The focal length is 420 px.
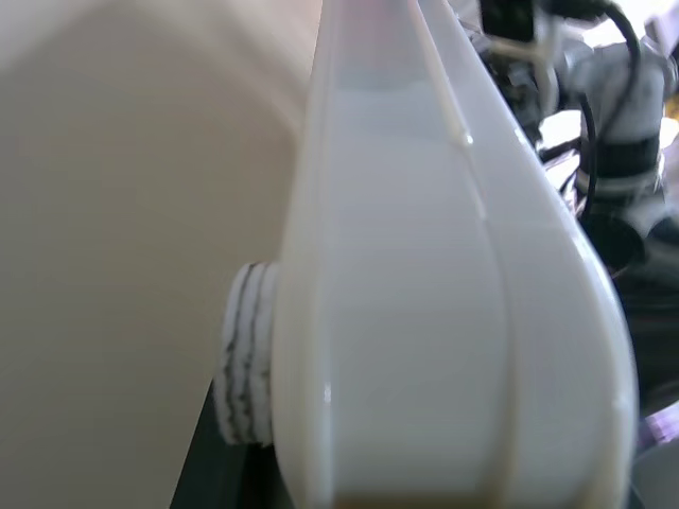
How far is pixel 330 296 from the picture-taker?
2.65 inches

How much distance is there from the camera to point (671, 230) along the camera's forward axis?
1.157ft

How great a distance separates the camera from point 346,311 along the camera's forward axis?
67mm

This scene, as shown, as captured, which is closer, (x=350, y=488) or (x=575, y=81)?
(x=350, y=488)

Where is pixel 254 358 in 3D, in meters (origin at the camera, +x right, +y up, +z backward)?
(-0.014, -0.017, -0.069)

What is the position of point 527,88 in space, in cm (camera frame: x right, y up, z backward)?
(12.5, 11.1, -27.5)

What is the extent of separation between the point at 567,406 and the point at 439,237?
0.106ft

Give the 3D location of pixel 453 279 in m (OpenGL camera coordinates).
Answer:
(0.019, -0.004, -0.068)

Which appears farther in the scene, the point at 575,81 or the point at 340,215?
the point at 575,81

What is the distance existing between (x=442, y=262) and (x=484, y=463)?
0.104ft

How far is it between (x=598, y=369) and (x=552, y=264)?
17 mm

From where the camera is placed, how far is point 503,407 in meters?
0.064

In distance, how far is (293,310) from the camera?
0.069m

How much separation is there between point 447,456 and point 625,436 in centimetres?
2.6

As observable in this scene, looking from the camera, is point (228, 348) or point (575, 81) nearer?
point (228, 348)

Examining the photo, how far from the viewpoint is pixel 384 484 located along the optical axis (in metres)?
0.064

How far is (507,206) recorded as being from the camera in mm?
72

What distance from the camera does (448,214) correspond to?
73 millimetres

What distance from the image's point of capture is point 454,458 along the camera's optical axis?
0.064m

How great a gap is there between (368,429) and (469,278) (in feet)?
0.094

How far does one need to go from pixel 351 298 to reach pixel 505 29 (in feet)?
0.852
